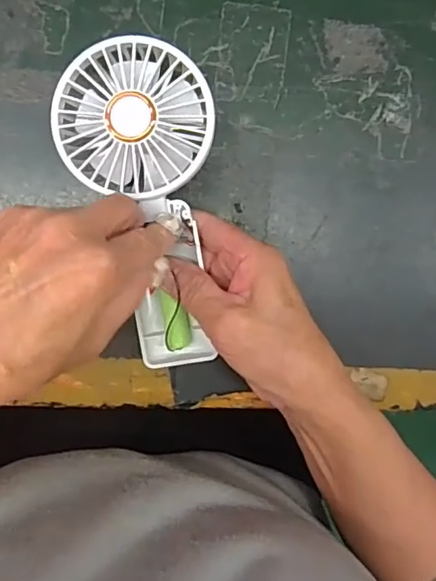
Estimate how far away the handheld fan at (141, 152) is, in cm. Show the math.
Opposite edges: (139, 34), (146, 366)
Physical size ≈ 18.9 cm
Size in the image = √((146 − 139)² + (366 − 34)²) = 332 px
Focal length ≈ 530 px
Distance from the camera = focal length × physical size / size in the image = 530 × 18.9 / 332 = 30.2 cm
